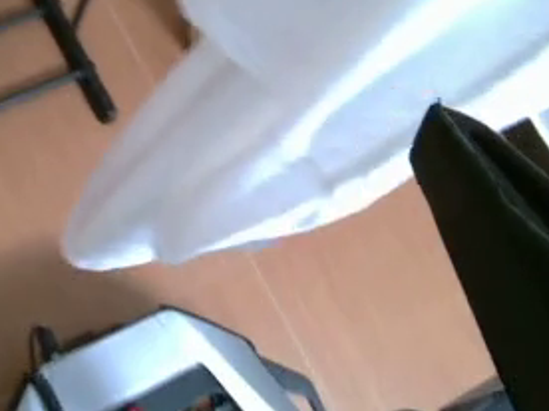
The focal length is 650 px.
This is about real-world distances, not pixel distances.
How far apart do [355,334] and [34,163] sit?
0.773m

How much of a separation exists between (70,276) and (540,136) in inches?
47.73

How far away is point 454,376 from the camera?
1.575m

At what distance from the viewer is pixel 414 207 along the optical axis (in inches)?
64.86

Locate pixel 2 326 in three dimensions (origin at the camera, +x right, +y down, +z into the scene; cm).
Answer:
(-49.8, 22.8, 114.8)

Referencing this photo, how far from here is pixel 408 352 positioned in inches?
60.54

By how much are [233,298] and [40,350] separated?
50.1 cm

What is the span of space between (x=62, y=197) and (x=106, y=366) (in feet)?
1.395

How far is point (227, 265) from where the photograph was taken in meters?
1.388

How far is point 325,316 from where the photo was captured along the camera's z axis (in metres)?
1.464

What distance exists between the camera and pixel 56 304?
47.37 inches

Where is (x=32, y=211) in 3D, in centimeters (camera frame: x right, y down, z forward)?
(-47.1, 1.3, 122.0)

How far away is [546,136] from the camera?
5.820 feet

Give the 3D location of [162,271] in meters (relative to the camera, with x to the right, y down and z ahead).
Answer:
(-0.228, 0.132, 1.314)

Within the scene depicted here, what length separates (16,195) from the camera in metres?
1.211

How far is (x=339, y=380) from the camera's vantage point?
1.443m
